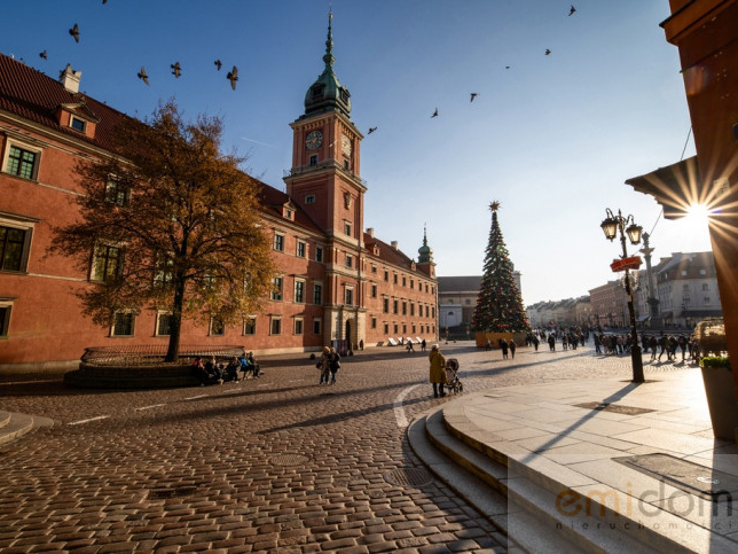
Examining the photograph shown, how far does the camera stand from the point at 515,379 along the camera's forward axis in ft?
49.3

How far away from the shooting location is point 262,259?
17.2 meters

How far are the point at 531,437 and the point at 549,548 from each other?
8.95ft

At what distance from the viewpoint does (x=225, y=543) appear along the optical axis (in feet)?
11.1

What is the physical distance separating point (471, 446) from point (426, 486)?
134 cm

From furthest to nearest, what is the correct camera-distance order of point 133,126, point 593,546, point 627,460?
point 133,126, point 627,460, point 593,546

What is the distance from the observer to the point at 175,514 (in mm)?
3915

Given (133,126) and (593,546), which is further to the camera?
(133,126)

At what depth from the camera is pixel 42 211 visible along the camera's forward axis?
17.7m

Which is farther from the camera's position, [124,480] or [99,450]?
[99,450]

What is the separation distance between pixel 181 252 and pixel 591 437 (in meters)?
16.6

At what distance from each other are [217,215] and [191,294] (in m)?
3.96

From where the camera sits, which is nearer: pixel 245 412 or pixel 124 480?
pixel 124 480

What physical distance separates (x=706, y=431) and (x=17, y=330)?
946 inches

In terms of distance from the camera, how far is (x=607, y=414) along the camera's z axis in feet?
23.4

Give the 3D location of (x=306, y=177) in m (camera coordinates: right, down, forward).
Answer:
(-6.84, -10.87, 39.17)

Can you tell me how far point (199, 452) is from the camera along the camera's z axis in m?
6.02

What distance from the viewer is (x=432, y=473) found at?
5.19 metres

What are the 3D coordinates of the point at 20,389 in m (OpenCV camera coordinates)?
(-12.03, 3.86, 12.23)

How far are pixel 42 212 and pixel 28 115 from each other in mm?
5000

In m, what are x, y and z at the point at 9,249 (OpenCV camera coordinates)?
(-16.89, -1.30, 16.67)

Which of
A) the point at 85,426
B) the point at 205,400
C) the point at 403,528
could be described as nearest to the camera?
the point at 403,528

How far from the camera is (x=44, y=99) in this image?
19.8 m
